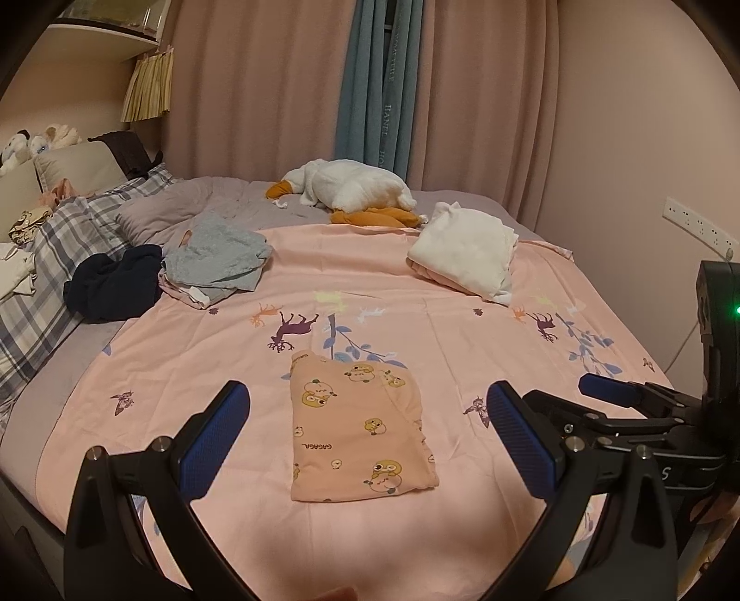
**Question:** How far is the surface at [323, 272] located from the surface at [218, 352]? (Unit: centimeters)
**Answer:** 35.1

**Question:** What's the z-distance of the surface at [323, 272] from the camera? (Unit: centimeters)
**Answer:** 72.2

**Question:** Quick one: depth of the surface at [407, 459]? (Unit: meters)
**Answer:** 0.301

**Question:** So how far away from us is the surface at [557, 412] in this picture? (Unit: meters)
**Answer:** 0.111

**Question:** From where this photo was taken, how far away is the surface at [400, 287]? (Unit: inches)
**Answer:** 27.5

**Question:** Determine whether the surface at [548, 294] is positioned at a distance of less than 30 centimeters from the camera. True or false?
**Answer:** false

